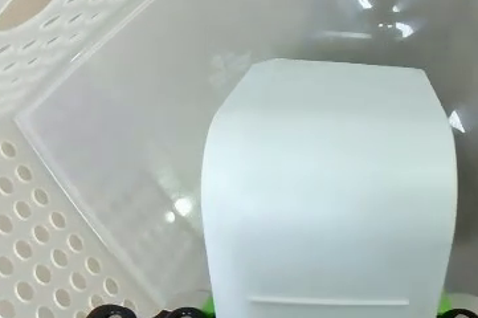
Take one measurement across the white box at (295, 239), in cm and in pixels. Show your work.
Real size: about 4.2 cm
Opposite edges: (204, 239), (452, 239)
Size in pixels = 452 - 204 = 248 px
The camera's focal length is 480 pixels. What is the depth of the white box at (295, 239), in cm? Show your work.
Depth = focal length * real size / size in pixels = 480 * 4.2 / 248 = 8.1 cm
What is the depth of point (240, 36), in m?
0.160
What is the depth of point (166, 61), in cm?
17.0
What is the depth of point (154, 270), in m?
0.200
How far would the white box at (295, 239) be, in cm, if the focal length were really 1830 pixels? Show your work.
Depth = focal length * real size / size in pixels = 1830 * 4.2 / 248 = 31.0 cm
